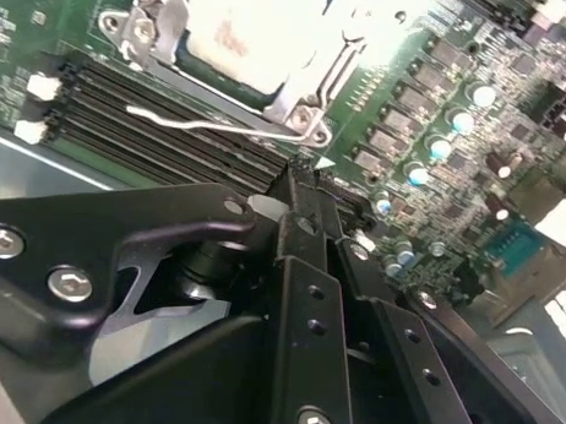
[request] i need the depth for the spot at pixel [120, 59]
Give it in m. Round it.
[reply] 0.19 meters, roughly.
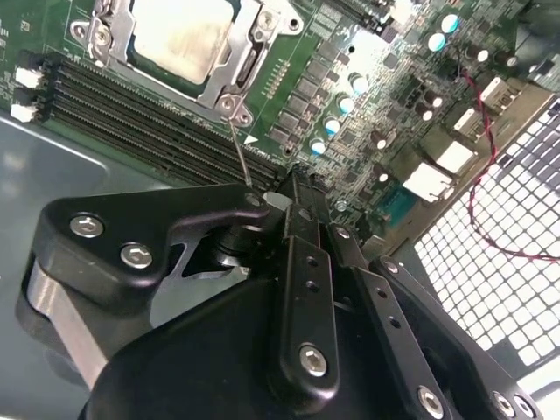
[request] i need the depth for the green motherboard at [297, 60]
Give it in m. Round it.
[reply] 0.18 meters, roughly.
